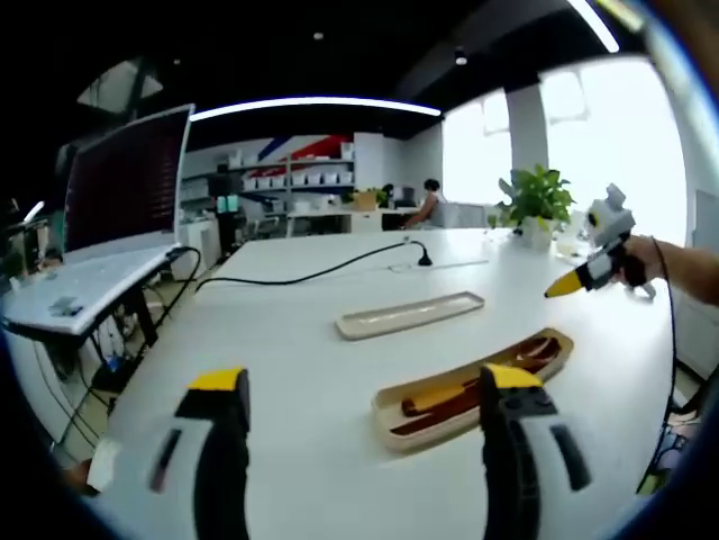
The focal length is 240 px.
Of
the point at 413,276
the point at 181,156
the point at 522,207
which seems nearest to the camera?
the point at 181,156

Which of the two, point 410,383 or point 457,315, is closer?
point 410,383

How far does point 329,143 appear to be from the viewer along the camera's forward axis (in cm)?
469.3

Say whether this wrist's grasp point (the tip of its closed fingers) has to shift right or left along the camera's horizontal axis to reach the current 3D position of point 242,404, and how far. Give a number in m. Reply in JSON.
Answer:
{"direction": "left", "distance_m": 0.049}

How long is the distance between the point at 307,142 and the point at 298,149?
25.0 cm

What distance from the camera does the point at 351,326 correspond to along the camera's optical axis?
1.002ft

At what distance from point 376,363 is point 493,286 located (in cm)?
33.1

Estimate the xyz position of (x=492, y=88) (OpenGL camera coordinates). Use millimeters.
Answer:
(1808, 2554, -2269)

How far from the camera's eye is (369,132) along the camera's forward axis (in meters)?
4.837

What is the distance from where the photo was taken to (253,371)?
20.9 cm

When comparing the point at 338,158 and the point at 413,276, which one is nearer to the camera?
the point at 413,276

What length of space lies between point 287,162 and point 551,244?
4.876m

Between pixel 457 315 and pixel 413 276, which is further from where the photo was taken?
pixel 413 276

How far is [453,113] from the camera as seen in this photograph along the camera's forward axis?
134.67 inches

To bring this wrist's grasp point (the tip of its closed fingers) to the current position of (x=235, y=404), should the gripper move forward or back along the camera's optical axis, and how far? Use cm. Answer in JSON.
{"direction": "back", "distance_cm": 5.6}

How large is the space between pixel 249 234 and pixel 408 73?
362.1 cm

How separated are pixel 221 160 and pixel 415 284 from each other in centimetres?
544.5

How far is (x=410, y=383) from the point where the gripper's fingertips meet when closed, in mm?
78

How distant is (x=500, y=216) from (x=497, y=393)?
1009 mm

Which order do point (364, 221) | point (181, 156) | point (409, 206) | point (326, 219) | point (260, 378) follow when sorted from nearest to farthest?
point (260, 378) → point (181, 156) → point (364, 221) → point (409, 206) → point (326, 219)

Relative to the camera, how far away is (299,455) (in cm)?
12.4

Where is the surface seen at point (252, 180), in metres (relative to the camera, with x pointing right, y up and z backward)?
(-2.387, 1.800, -4.269)

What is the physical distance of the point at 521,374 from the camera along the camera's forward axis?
0.272ft

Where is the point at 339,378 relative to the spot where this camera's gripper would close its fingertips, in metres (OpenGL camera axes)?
(-0.023, -0.059, -0.087)

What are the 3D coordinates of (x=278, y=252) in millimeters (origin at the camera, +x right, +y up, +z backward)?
(-296, 48, -748)

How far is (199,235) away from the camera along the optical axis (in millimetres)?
2729

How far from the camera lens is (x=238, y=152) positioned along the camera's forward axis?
4011mm
